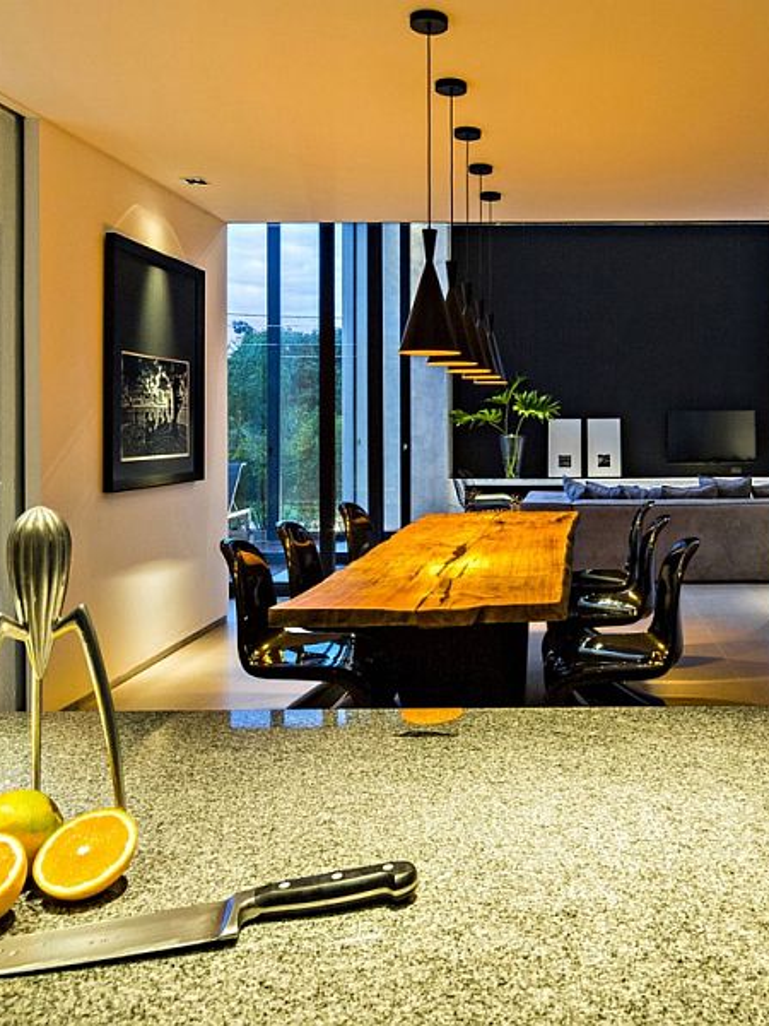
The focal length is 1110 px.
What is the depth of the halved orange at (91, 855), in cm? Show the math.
Edge pixels: (34, 857), (135, 856)
True size ≈ 8.5 cm
Size in the image = √((135 - 34)² + (857 - 856)²) = 101 px
Depth = focal length × true size / size in the image = 1110 × 8.5 / 101 = 93.4 cm
